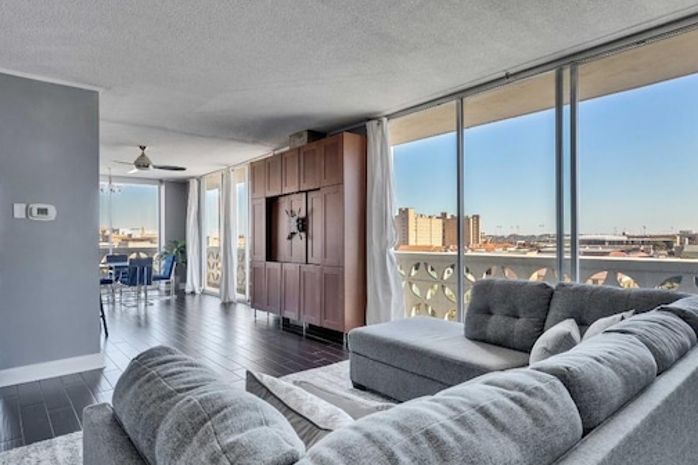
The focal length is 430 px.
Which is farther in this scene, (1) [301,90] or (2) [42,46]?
(1) [301,90]

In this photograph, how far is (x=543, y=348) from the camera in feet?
7.79

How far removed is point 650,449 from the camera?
1.03m

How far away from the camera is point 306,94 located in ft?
13.6

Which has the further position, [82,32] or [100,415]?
[82,32]

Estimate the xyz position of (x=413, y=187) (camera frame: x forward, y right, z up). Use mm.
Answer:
(4694, 694, 488)

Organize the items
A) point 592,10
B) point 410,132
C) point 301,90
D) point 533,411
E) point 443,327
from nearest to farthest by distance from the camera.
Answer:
1. point 533,411
2. point 592,10
3. point 443,327
4. point 301,90
5. point 410,132

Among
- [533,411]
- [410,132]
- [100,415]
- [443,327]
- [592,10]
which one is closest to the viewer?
[533,411]

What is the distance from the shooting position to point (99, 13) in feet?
8.37

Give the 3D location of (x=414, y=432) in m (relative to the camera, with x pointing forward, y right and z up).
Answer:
(0.68, 0.10, -0.32)

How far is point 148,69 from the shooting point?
343 centimetres

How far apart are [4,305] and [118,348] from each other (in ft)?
4.36

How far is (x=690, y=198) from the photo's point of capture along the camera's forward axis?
288 cm

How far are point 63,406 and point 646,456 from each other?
3.40 meters

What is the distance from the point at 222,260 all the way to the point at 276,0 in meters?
6.00

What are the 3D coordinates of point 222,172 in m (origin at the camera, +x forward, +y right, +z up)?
(8.25, -2.47, 1.17)

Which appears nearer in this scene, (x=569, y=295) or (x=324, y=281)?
(x=569, y=295)

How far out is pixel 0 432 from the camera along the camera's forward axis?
2535 millimetres

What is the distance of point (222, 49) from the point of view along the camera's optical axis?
10.1 ft

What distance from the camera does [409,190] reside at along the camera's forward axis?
474cm

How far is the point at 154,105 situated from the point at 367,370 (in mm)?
3383

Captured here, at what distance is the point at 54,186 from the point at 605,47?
14.8 ft

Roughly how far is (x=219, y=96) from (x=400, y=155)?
6.66ft
